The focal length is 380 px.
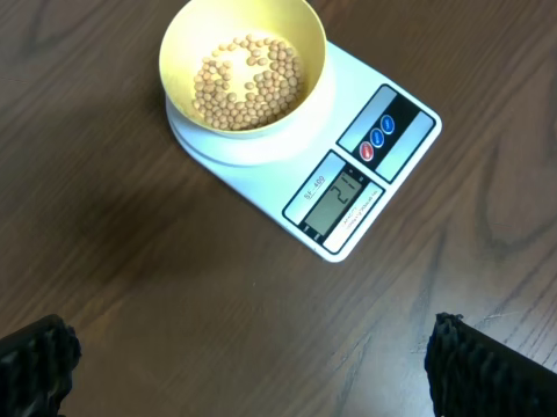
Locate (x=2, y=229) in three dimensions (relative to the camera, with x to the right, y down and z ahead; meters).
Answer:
(-0.256, 0.020, 0.331)

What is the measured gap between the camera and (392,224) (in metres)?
0.315

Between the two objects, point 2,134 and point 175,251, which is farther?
point 2,134

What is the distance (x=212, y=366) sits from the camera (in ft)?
0.975

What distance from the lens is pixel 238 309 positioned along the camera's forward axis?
1.002 ft

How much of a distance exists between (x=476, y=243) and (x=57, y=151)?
378mm

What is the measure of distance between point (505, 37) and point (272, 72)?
216 mm

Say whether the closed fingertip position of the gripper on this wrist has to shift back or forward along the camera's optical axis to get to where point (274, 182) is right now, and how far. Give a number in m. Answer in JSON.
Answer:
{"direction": "forward", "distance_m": 0.210}

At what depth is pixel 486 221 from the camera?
312 millimetres

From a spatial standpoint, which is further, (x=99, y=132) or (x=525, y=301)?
(x=99, y=132)

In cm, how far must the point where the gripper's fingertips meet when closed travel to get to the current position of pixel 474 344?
5.0

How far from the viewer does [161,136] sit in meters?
0.342

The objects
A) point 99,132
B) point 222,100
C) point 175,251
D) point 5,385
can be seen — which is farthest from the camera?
point 99,132

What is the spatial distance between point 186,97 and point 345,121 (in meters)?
0.129

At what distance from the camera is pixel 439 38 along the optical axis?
0.349 m

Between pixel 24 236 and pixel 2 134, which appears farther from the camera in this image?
pixel 2 134

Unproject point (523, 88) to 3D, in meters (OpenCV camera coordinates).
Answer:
(0.210, -0.103, 0.335)

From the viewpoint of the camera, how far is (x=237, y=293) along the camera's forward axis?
0.308 meters

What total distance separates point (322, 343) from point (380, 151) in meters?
0.160

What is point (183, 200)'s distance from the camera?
0.328m

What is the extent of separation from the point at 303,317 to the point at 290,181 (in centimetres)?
11.0

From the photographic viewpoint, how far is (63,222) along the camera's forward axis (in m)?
0.329

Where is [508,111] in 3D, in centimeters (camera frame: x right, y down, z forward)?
(19.5, -8.2, 33.1)

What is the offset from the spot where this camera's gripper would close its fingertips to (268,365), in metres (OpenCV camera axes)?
(-0.001, 0.090, 0.201)

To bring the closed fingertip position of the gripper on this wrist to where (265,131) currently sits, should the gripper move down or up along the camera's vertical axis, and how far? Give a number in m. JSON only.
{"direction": "up", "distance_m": 0.087}

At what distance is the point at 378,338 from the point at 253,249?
12.0 centimetres

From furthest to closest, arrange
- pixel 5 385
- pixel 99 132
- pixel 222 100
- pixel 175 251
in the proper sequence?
pixel 99 132, pixel 175 251, pixel 222 100, pixel 5 385
